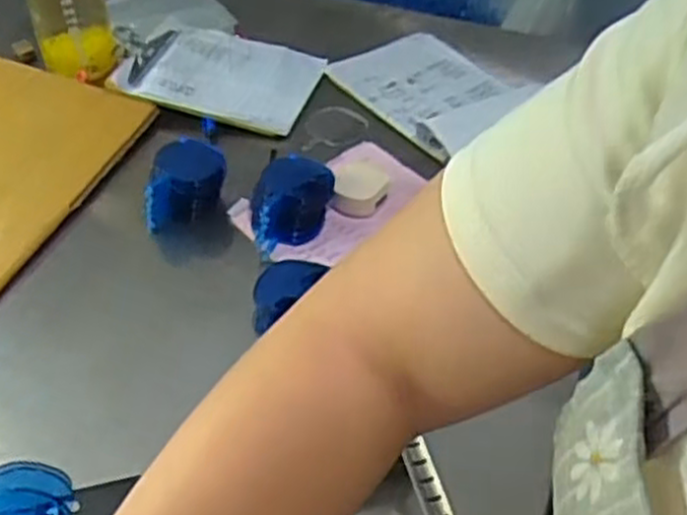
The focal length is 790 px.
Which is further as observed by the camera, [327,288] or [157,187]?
[157,187]

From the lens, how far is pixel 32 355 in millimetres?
643

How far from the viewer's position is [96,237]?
73.5cm

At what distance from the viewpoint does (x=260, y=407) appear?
0.329 metres

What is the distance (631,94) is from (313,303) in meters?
0.157

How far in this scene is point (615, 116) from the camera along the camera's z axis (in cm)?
26.6

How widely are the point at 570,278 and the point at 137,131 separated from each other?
25.13 inches

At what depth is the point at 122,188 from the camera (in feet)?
2.615

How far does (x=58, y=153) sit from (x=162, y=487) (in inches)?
22.78

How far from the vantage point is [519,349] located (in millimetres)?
306

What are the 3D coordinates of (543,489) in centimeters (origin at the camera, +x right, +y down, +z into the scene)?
(13.5, 15.8, 55.7)

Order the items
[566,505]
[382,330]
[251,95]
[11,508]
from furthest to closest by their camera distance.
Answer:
[251,95] > [11,508] > [382,330] > [566,505]

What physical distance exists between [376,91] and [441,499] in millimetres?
529

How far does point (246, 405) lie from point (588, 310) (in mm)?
142

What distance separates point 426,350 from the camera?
0.315 metres

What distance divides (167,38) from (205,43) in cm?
4.7

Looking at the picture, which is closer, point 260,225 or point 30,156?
point 260,225

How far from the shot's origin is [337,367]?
0.328m

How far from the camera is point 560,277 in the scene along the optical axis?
28.6 centimetres

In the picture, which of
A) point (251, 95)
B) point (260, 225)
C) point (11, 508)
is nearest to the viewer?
point (11, 508)

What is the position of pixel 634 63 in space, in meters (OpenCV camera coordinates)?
(0.096, -0.065, 0.263)

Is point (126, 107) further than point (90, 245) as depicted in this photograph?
Yes

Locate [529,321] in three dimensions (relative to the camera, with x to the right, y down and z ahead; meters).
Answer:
(0.068, 0.023, 0.297)
